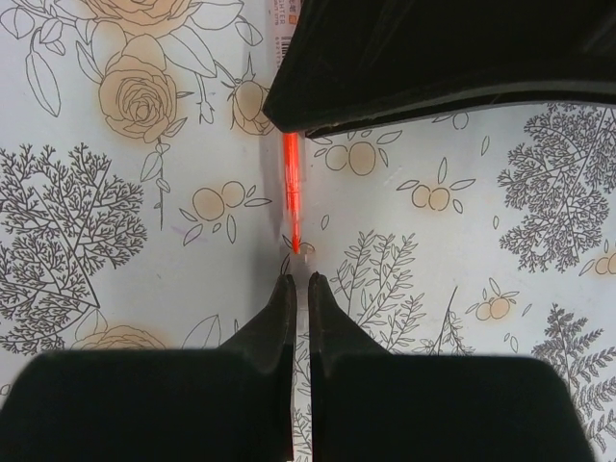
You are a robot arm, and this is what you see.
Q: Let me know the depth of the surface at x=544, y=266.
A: 169 millimeters.
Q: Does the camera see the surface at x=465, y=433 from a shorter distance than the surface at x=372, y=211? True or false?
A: True.
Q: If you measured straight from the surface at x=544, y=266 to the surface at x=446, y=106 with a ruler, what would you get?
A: 106 millimeters.
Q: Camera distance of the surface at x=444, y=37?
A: 82 millimeters.
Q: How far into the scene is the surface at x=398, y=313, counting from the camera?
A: 165 millimeters.
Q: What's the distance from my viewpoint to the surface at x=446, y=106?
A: 104 millimeters.
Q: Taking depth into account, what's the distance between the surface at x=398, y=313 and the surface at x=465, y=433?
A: 139 millimeters.
